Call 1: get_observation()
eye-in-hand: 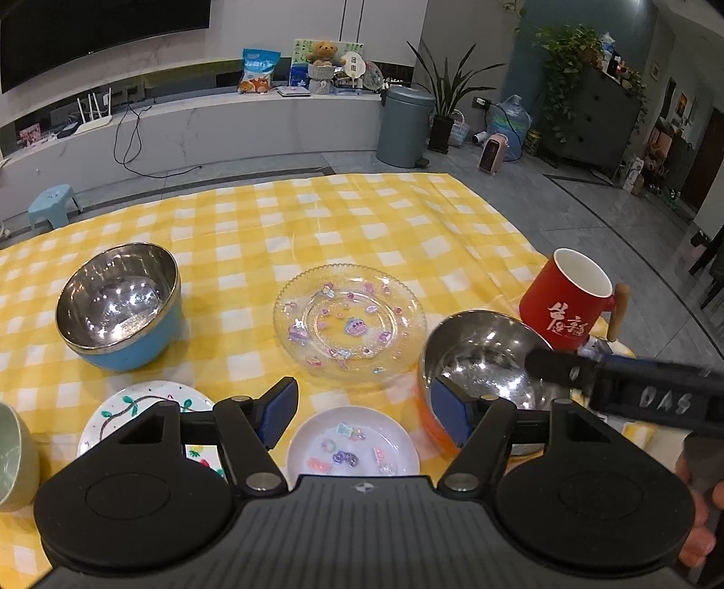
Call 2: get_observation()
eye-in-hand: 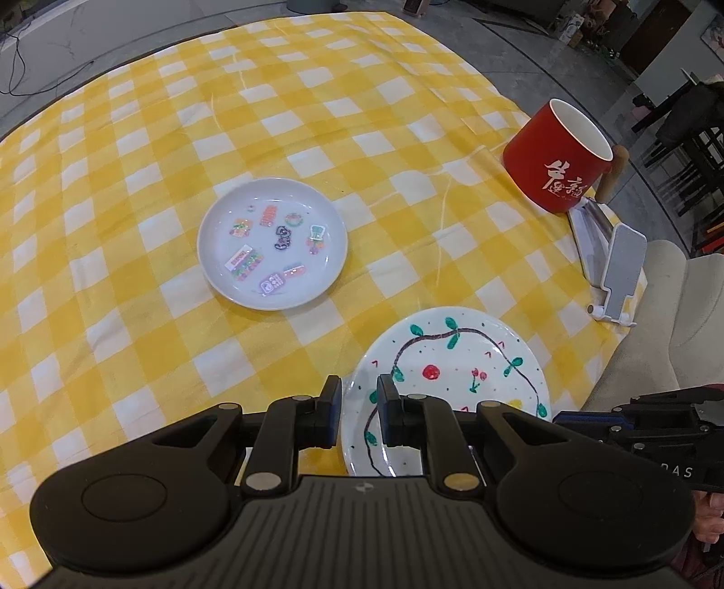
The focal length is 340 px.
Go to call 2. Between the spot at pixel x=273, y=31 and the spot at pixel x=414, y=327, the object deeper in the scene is the spot at pixel x=273, y=31.
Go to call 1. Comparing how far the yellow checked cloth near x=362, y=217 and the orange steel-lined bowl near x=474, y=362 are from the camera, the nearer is the orange steel-lined bowl.
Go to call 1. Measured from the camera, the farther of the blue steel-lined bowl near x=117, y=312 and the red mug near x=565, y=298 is the red mug.
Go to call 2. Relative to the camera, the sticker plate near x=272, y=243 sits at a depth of 21.6 centimeters.
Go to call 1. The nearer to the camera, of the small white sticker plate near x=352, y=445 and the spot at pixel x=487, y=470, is the spot at pixel x=487, y=470.
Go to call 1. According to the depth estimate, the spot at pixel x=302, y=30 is 130.0 centimeters from the camera.
